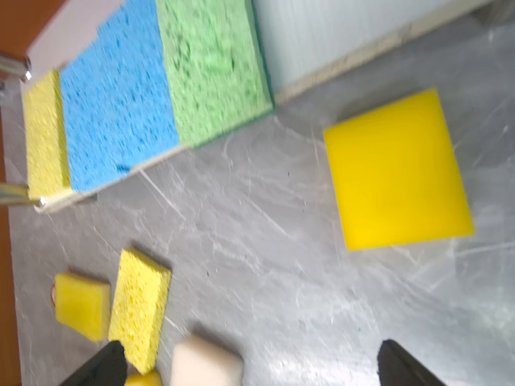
Moving straight from the camera at a steady speed, which of the yellow smooth sponge located at column 82, row 294 or the smooth pale sponge located at column 207, row 369 would be reached sooner? Format: JSON

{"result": "the smooth pale sponge"}

Would an on-camera flash light the yellow smooth sponge located at column 82, row 294 less strongly than the blue sponge located at column 118, row 110? Format: JSON

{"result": "yes"}

If the blue sponge located at column 118, row 110 and the smooth pale sponge located at column 207, row 369 got mixed up and traded places, where would the smooth pale sponge located at column 207, row 369 sit relative to the blue sponge located at column 118, row 110 afterward, left or right? Format: JSON

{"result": "left"}

If the blue sponge located at column 118, row 110 were slid left in the camera's view with the gripper held still, would the two get closer? Format: JSON

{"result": "no"}

Suppose the picture is mirrored top-to-bottom. Is the smooth pale sponge located at column 207, row 369 then to the left or right of the yellow smooth sponge located at column 82, row 294? Format: JSON

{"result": "right"}

In a NumPy image array indexed as img[row, col] with row 0 at the top, is the row index of the yellow smooth sponge located at column 82, row 294 smaller than that of the blue sponge located at column 118, row 110? Format: JSON

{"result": "no"}

